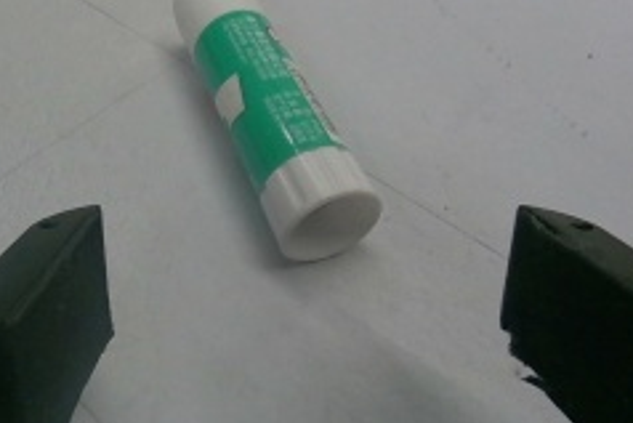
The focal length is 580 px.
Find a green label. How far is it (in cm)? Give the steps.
Position in the image: (269, 107)
Endpoints: (221, 113), (299, 72)
Apparent size = √((299 − 221)² + (113 − 72)²) = 88 px
True size ≈ 2.3 cm
Depth = focal length × true size / apparent size = 580 × 2.3 / 88 = 15.2 cm
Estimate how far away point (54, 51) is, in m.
0.195
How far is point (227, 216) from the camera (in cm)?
15.4
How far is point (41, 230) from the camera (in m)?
0.086
